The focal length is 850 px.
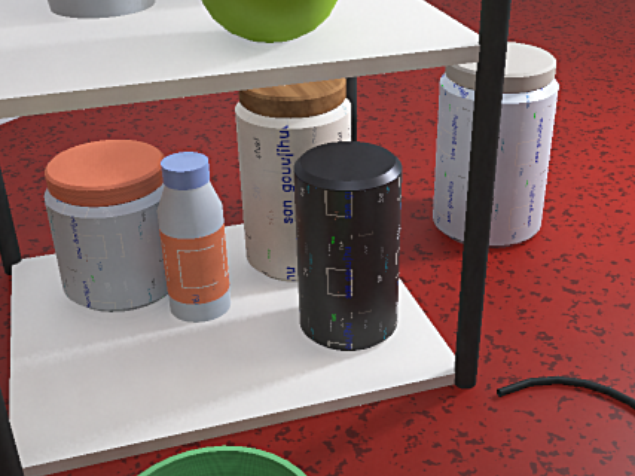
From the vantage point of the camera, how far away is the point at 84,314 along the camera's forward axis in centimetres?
59.5

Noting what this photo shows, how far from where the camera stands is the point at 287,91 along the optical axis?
1.842ft

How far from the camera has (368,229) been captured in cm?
50.4

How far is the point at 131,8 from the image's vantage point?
486 mm

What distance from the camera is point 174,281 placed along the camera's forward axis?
0.57 metres

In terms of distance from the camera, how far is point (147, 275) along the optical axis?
585 millimetres

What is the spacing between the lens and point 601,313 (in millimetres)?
596

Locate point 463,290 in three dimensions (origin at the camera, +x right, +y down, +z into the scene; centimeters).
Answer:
(8.5, 3.1, 49.6)

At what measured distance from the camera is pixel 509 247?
0.68 meters

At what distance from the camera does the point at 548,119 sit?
2.075 feet

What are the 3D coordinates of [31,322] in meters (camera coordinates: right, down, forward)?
(-0.196, 0.058, 0.588)
